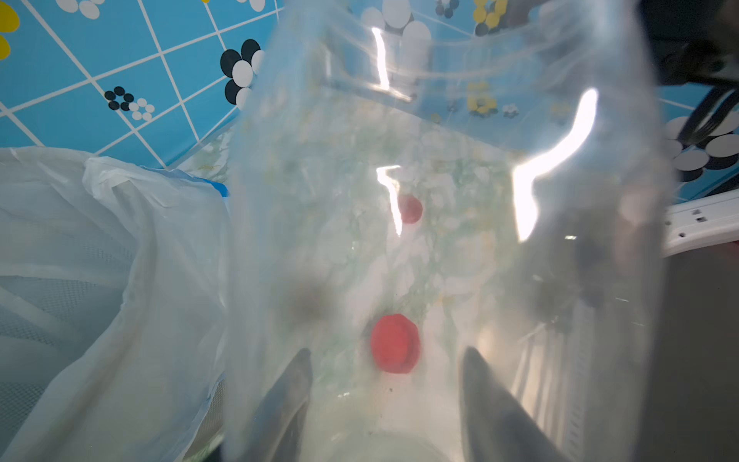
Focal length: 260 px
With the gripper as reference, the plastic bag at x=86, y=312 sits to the left.
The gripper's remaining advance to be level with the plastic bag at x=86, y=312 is 0.16 m.
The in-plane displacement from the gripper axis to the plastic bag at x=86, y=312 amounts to 0.34 m left and 0.14 m down.
